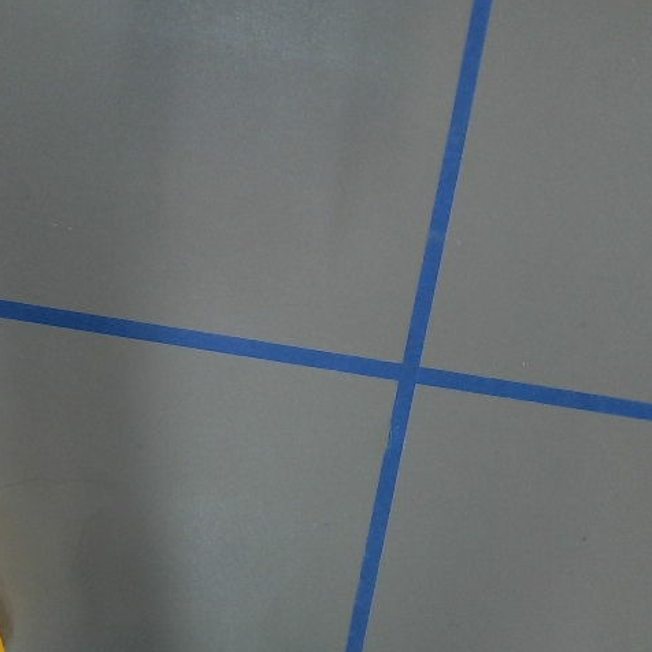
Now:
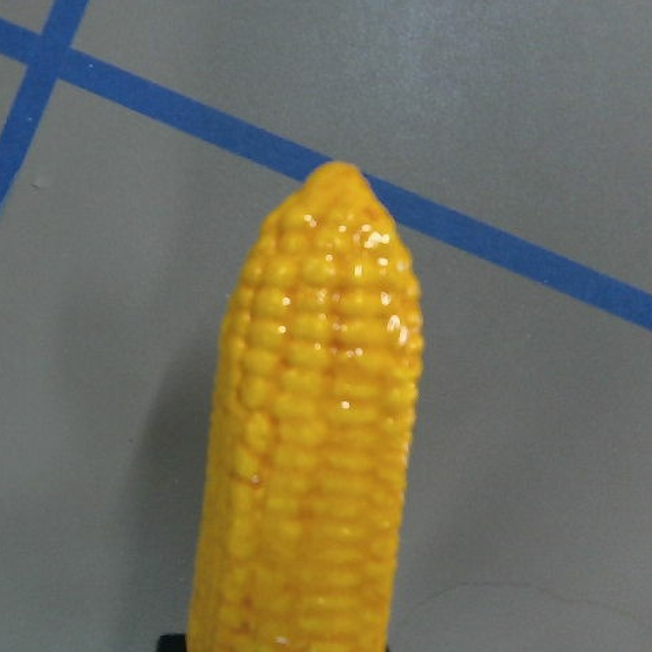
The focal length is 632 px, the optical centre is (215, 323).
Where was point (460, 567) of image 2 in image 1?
[2, 478]
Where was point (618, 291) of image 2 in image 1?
[38, 310]
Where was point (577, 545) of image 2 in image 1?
[60, 451]
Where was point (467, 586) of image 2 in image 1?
[9, 488]
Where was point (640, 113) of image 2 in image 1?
[19, 212]
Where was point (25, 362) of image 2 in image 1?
out of view
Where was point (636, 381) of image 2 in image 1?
[63, 355]
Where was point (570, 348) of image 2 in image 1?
[22, 347]
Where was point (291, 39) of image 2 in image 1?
out of view
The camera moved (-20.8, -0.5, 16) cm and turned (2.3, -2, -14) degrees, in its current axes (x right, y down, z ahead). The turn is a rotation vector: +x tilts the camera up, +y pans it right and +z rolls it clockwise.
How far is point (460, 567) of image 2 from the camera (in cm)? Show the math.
Same point in image 1: (2, 478)
Lens distortion: small
With the camera's turn undone = (2, 478) rotated by (-2.3, 2, 14) degrees = (-10, 449)
Parallax in x = -10 - 460 = -470 px
Pixels from centre = -10 - 215 = -225 px
Depth = (focal length · move right - pixels from centre · move ahead) / parallax = (632 · (-20.8) - (-225) · 16) / (-470) = (-13145.6 - (-3600)) / (-470) = -9545.6 / (-470) = 20.3 cm
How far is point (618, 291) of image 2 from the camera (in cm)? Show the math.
Same point in image 1: (38, 310)
Lens distortion: small
With the camera's turn undone = (38, 310) rotated by (-2.3, 2, 14) degrees = (67, 296)
Parallax in x = 67 - 618 = -551 px
Pixels from centre = 67 - 215 = -148 px
Depth = (focal length · move right - pixels from centre · move ahead) / parallax = (632 · (-20.8) - (-148) · 16) / (-551) = (-13145.6 - (-2368)) / (-551) = -10777.6 / (-551) = 19.6 cm
